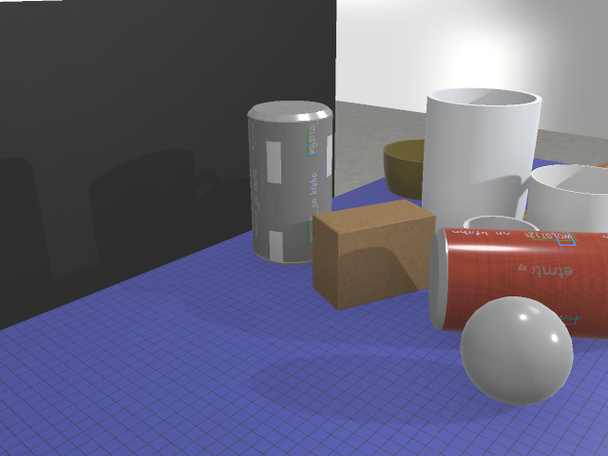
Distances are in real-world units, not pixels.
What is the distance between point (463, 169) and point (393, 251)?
about 12.7cm
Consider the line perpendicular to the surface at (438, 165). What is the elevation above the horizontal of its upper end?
about 1 deg
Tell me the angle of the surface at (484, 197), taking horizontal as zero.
about 89 deg
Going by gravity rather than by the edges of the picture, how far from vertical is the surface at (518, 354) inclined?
about 27 deg
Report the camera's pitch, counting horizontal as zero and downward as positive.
about 22 deg
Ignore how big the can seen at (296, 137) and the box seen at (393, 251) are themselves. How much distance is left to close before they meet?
about 3.6cm
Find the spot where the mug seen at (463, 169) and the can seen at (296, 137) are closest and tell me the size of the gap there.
about 9.6cm
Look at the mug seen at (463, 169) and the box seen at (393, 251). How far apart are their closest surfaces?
about 7.5cm
